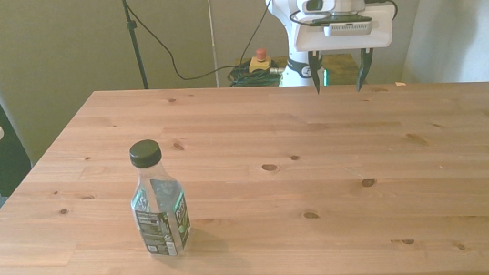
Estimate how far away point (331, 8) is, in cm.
65.3
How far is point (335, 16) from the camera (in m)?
0.67
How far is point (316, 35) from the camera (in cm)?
69.6
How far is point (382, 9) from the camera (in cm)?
67.3
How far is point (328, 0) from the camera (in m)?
0.65
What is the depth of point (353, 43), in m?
0.70
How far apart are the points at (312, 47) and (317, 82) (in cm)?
7.8
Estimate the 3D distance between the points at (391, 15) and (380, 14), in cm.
2.1
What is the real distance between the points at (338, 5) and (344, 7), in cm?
1.2
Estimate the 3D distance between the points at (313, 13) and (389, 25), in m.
0.15
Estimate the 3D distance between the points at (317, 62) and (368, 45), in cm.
10.4
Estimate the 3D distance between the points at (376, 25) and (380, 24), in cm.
0.7
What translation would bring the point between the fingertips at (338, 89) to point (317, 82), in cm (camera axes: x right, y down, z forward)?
-4.8, -1.4, -1.8
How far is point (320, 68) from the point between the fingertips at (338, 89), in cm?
6.9
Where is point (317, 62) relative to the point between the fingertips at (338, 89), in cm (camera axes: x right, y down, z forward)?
-5.2, -5.3, -3.8
